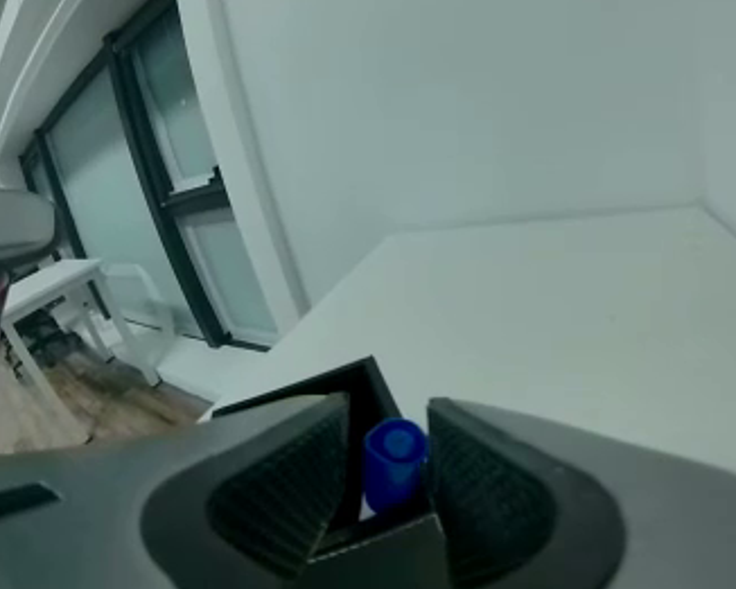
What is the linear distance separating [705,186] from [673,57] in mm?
229

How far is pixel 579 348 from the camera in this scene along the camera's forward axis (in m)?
0.305

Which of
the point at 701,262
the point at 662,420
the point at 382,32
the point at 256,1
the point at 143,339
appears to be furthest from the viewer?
the point at 143,339

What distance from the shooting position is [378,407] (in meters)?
0.169

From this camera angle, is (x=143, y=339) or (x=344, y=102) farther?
(x=143, y=339)

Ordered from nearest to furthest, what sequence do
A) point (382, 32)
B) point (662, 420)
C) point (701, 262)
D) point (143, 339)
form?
point (662, 420), point (701, 262), point (382, 32), point (143, 339)

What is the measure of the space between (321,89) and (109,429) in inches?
81.77

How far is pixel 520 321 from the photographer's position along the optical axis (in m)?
0.367

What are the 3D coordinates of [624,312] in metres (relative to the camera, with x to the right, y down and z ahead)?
(0.277, 0.030, 0.320)

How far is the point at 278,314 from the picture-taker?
40.36 inches

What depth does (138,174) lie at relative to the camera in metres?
1.458

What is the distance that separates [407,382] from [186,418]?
170.1 centimetres

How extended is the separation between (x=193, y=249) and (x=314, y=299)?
1060 mm

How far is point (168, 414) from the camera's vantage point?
5.518ft

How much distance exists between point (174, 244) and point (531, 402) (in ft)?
5.890

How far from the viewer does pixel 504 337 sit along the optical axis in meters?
0.355

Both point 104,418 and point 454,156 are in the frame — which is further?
point 104,418

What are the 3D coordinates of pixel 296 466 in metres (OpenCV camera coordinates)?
(-0.019, 0.045, 0.087)

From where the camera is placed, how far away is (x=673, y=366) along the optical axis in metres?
0.241

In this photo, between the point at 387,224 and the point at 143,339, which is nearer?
the point at 387,224

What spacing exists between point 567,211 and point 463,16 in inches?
15.80

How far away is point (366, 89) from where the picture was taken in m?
0.598

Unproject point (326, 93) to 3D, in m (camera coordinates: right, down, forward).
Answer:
(-0.095, -0.421, 0.640)
